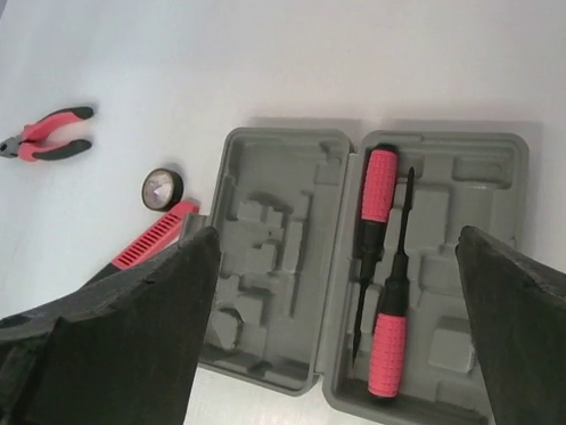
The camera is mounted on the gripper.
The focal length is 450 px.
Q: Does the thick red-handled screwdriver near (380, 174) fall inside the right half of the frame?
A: Yes.
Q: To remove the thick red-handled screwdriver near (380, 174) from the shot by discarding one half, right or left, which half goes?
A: Right.
